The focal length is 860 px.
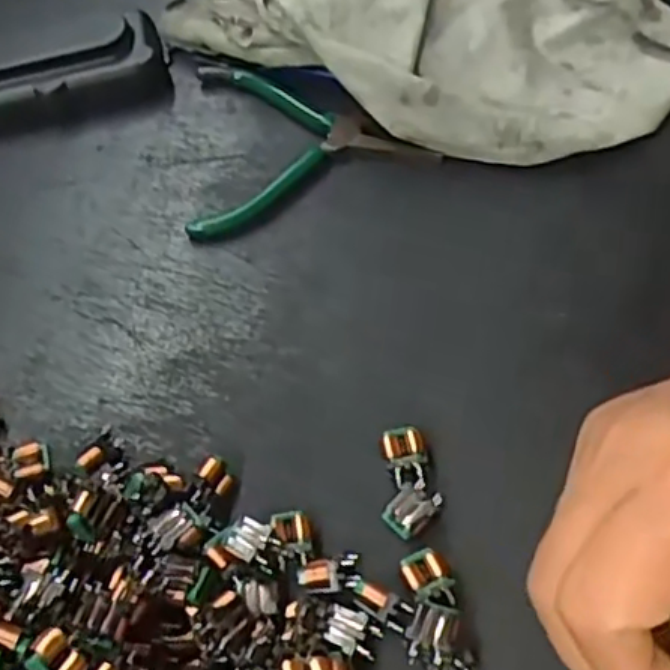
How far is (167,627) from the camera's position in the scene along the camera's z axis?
274 millimetres

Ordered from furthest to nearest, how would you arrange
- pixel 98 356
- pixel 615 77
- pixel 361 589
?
pixel 615 77, pixel 98 356, pixel 361 589

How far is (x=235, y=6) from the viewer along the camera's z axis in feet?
1.359

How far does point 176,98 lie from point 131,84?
0.072ft

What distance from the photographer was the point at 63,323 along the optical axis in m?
0.355

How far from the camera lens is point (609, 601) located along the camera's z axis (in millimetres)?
200

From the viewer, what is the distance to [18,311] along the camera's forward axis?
0.360 meters

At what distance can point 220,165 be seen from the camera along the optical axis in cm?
39.0

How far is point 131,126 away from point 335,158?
103 millimetres

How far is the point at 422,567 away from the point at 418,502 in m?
0.022

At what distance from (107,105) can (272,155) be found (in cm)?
8.8

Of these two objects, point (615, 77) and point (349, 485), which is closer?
point (349, 485)

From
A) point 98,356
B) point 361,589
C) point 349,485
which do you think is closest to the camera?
point 361,589

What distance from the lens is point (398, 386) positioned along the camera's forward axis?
332 mm

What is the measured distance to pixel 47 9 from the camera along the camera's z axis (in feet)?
1.490

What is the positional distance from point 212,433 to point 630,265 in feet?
0.586

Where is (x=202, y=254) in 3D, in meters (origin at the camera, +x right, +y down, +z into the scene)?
(-0.057, -0.035, 0.367)

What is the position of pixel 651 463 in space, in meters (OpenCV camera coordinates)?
(0.076, 0.031, 0.208)

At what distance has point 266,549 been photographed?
0.286 metres

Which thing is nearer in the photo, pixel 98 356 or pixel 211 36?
pixel 98 356

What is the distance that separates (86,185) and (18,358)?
3.53 inches

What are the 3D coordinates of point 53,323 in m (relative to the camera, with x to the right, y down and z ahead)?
(-0.118, -0.005, 0.355)
